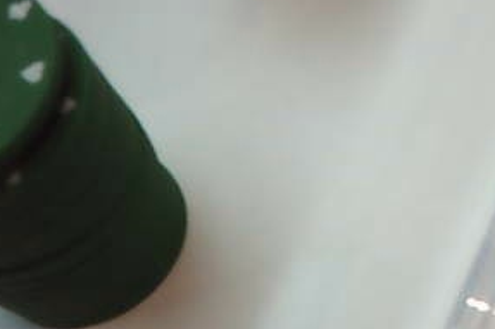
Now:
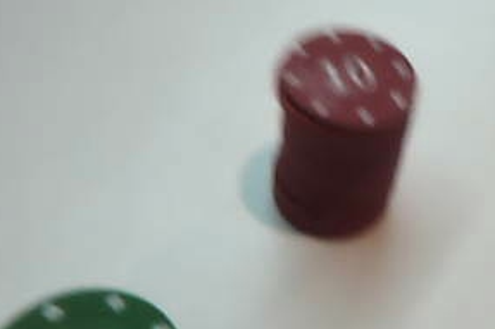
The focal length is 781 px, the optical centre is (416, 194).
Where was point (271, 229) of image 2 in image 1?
out of view
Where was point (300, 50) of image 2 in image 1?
out of view
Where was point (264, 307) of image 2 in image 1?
[239, 21]
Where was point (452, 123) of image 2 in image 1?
out of view
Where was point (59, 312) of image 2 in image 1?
out of view
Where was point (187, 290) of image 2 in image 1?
[139, 24]
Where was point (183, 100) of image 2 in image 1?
out of view
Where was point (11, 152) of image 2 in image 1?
out of view
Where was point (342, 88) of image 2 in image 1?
out of view
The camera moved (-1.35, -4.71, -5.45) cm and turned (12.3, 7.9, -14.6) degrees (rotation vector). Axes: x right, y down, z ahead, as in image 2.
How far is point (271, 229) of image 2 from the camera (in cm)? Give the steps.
In image 1: out of view, so can't triangulate
Depth ≈ 25.0 cm
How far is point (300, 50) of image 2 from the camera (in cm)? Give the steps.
In image 1: out of view, so can't triangulate
Depth ≈ 22.3 cm
